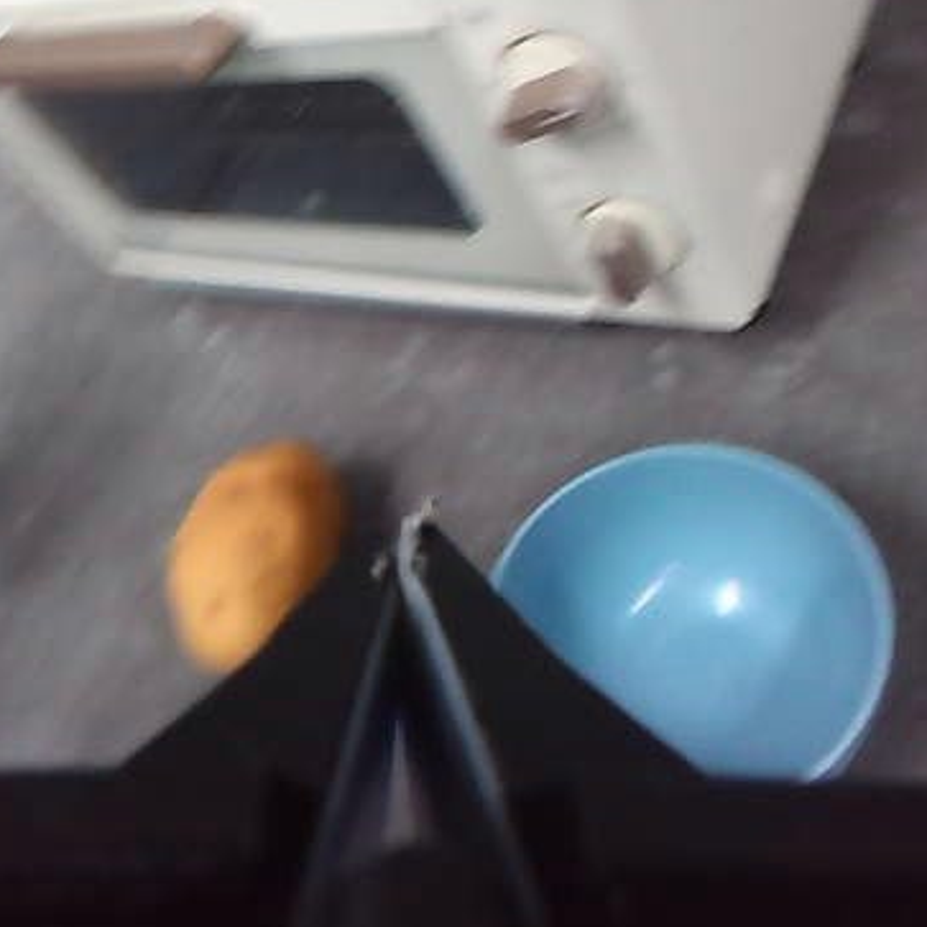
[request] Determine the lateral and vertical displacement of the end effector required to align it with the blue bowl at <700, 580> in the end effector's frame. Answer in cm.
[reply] Right by 10.3 centimetres / down by 15.0 centimetres.
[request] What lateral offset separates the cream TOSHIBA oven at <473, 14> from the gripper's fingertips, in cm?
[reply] Right by 2.3 centimetres.
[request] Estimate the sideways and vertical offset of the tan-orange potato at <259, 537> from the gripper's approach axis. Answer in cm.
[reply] Left by 5.3 centimetres / down by 15.9 centimetres.
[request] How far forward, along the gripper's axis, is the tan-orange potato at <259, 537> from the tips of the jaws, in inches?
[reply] ~10.3 inches.
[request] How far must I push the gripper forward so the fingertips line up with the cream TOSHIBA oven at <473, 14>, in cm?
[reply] ~24.6 centimetres.
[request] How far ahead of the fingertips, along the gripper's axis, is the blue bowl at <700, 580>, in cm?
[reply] ~22.0 centimetres.
